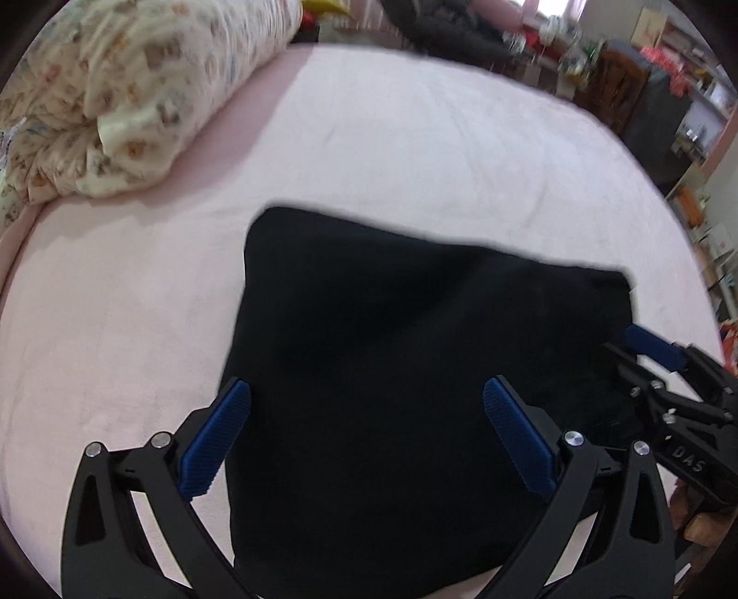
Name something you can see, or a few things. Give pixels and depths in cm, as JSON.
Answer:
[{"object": "black pants", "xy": [392, 360], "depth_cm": 14.5}, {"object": "pink bed sheet", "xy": [415, 161], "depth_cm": 27.1}]

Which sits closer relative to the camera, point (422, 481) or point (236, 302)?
point (422, 481)

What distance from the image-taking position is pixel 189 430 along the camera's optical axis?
2.85 inches

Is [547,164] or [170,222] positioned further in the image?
[547,164]

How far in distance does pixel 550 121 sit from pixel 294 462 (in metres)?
0.746

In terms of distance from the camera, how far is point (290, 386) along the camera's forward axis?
0.436ft

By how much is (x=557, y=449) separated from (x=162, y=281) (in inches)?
9.73

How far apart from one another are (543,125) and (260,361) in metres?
0.645

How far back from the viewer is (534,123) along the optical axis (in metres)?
0.408

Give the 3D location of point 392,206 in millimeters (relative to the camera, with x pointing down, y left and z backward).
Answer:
(-82, -21, -233)

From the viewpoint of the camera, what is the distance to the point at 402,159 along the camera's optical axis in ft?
0.881

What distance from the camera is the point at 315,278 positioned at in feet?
0.501

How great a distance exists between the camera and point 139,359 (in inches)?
5.63

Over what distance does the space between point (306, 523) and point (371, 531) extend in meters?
0.033

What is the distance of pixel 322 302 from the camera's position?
0.487 feet

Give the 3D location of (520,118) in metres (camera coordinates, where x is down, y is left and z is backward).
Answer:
(-0.358, -0.296, -0.405)

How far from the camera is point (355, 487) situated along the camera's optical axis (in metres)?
0.117

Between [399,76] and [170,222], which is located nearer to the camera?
[170,222]
